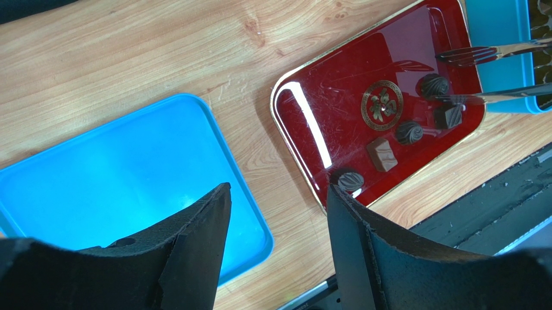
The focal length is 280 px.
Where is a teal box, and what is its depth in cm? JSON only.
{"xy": [500, 44], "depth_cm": 30.5}
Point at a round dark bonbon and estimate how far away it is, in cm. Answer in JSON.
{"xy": [433, 84], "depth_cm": 31.5}
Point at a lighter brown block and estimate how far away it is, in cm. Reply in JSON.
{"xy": [381, 154], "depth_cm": 30.5}
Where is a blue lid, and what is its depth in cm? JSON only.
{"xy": [117, 180], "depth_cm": 24.4}
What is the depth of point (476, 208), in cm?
38.7
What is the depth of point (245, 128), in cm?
27.2
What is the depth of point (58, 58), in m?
0.217
